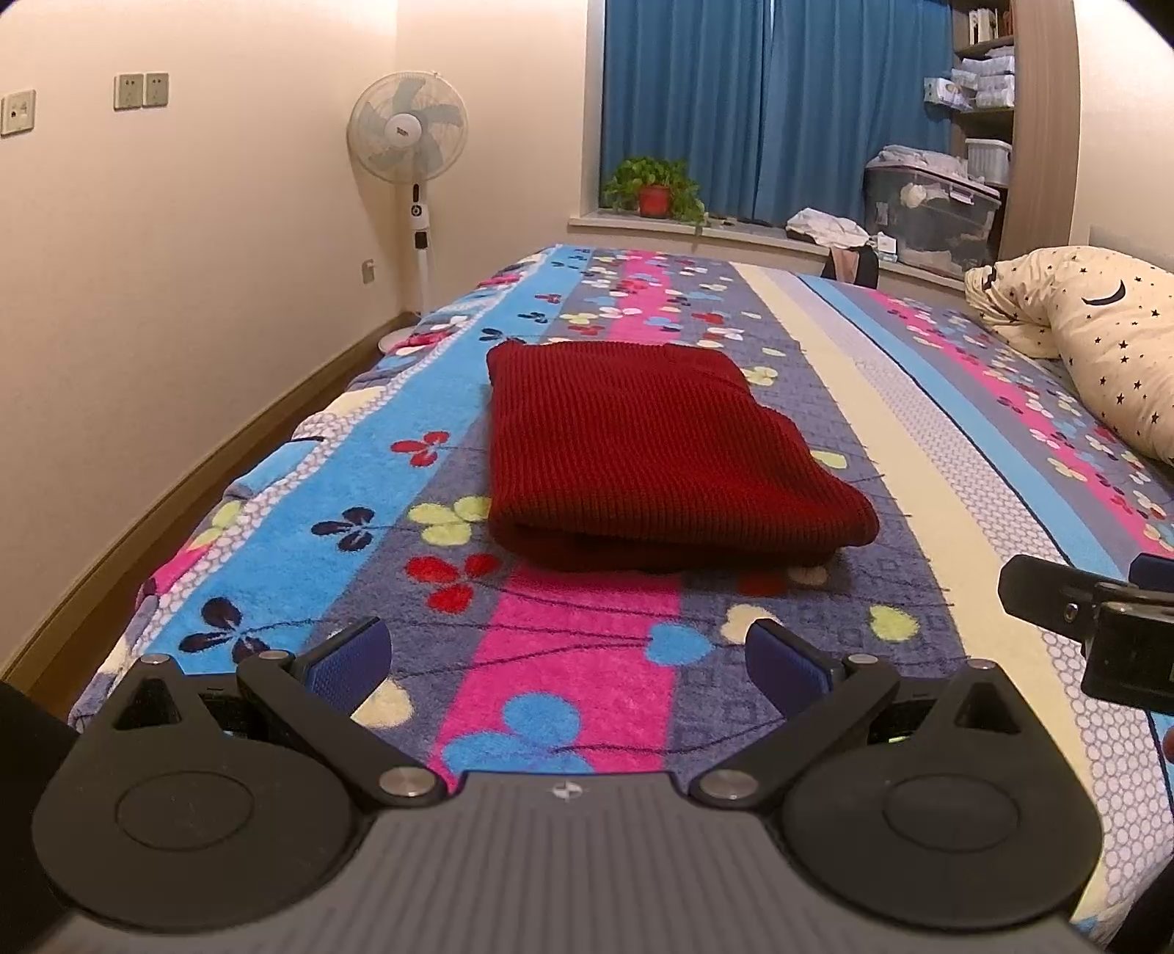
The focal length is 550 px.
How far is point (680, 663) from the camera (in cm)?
30.4
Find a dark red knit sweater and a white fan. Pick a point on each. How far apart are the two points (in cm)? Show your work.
Dark red knit sweater: at (625, 455), depth ≈ 37.2 cm
White fan: at (409, 124), depth ≈ 152.6 cm
Difference in the image plane ≈ 139.0 cm
Depth difference = 152.6 - 37.2 = 115.4 cm
Total distance = √(difference in the image plane² + depth difference²) = √(139.0² + 115.4²) = 180.7 cm
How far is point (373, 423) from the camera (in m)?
0.533
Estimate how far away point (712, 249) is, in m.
1.993
